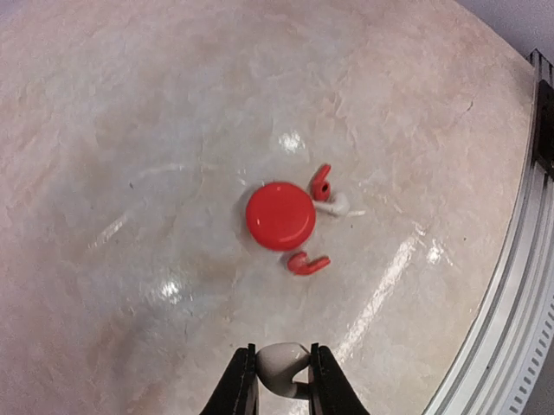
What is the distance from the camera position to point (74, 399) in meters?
0.163

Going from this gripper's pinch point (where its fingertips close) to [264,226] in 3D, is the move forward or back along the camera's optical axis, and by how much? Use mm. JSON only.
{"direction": "forward", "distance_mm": 110}

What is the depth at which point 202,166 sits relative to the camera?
231 millimetres

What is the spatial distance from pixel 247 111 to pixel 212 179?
68mm

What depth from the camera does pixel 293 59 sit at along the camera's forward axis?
0.905 ft

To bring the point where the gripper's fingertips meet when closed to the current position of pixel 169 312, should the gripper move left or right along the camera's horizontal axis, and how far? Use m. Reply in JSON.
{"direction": "left", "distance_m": 0.077}

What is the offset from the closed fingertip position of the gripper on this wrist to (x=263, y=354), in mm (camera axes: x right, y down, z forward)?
(-6, -3, -3)

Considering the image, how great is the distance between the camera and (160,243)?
0.687 feet

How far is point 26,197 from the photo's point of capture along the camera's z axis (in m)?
0.204

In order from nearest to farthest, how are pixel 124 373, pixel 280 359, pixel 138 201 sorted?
pixel 280 359 < pixel 124 373 < pixel 138 201

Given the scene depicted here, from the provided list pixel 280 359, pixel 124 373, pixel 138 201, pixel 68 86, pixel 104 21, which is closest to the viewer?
pixel 280 359

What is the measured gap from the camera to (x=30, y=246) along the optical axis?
193 mm

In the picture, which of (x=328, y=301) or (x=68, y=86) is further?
(x=68, y=86)

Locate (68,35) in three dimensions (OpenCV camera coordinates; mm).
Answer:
(-246, -203, 261)

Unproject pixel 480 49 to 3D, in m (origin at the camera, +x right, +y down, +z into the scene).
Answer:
(0.298, -0.233, 0.338)

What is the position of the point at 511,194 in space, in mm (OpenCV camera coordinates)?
(251, -14, 263)

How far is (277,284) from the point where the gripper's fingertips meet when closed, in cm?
11.7

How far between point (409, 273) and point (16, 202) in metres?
0.340

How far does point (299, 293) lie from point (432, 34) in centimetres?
36.8

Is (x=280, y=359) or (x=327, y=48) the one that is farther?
(x=327, y=48)

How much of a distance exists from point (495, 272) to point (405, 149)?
0.148m

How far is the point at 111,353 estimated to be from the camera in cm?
18.0

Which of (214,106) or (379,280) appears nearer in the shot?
(379,280)

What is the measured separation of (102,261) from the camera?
0.654ft

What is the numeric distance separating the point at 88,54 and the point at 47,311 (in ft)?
0.837

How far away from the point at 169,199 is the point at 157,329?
0.315 ft

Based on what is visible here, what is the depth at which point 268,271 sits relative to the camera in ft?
0.699
